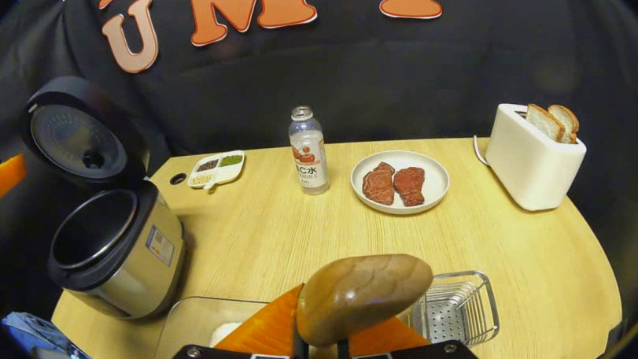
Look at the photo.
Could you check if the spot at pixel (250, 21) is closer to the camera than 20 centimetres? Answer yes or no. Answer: No
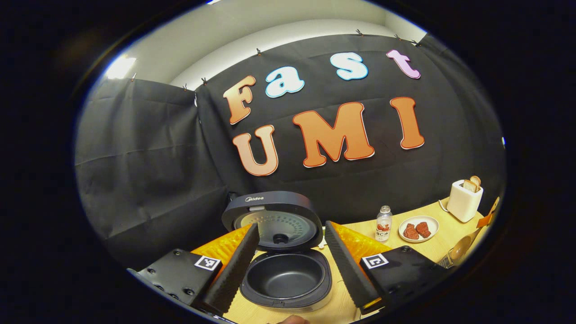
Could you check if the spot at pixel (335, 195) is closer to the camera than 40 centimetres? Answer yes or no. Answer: No
